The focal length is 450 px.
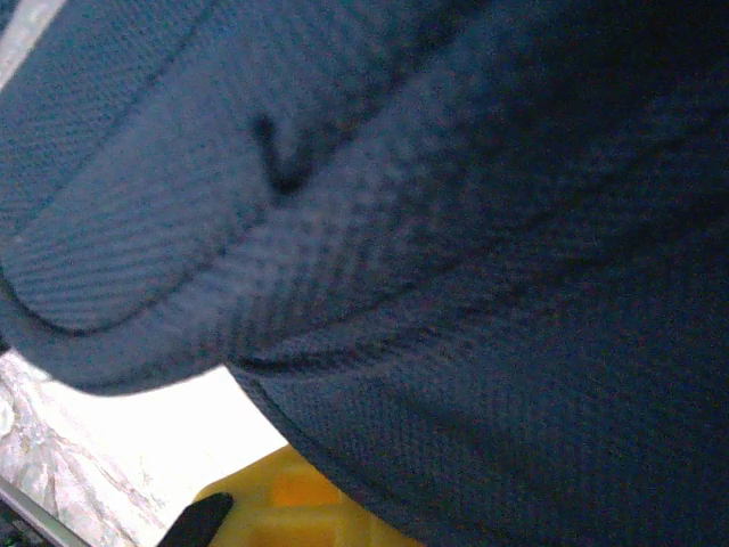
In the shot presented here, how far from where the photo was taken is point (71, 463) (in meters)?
0.359

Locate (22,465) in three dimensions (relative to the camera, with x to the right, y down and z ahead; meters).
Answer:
(-0.316, 0.176, 0.406)

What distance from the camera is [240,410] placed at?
0.834ft

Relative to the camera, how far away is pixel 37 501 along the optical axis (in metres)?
0.398

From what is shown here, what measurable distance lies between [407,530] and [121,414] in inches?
12.76

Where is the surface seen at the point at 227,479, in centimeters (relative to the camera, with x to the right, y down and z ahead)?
(-2.1, 3.2, 6.8)

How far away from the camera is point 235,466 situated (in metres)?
0.262

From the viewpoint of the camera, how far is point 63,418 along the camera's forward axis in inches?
14.10

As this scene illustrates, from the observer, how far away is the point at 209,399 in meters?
0.267

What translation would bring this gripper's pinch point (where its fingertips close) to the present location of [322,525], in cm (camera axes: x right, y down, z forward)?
(-0.7, -0.2, -3.5)

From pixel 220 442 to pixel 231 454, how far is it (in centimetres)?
1.0

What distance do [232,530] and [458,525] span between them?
0.029 m

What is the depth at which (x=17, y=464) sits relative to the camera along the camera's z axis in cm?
40.9

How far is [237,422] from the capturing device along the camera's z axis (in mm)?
256

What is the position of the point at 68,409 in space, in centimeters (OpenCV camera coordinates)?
(-23.8, 10.9, 35.2)

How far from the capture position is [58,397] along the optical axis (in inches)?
14.12

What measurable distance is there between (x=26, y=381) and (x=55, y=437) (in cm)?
5.7
